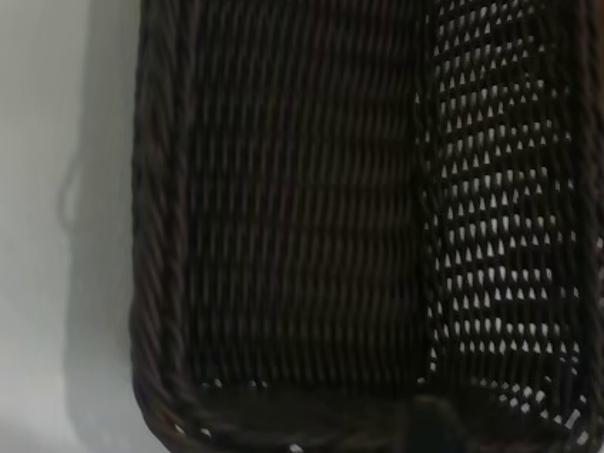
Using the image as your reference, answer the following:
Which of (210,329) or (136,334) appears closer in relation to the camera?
(136,334)

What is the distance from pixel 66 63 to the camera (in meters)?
0.391

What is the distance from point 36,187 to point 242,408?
0.132 m

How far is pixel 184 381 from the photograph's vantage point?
27.8 centimetres

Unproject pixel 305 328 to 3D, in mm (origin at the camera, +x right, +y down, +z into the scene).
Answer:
(2, 46, 391)

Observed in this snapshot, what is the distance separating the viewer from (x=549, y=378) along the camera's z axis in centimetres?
35.6

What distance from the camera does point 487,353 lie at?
1.265ft

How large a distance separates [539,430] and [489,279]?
0.257 feet

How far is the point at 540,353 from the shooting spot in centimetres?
36.1

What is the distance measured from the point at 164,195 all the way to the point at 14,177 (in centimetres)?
11.3

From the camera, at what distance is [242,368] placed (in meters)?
0.378

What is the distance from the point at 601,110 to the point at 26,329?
254mm

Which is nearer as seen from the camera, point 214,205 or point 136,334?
point 136,334

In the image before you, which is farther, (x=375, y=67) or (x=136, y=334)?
(x=375, y=67)

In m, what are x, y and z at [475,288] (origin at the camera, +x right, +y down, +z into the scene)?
(0.079, 0.028, 0.398)

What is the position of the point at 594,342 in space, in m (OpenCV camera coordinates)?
(0.116, 0.046, 0.344)

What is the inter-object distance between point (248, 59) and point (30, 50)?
0.314ft

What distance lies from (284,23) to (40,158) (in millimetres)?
130

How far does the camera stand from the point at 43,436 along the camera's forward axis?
0.353 m

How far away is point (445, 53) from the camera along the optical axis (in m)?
0.436

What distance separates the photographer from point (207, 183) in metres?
0.389
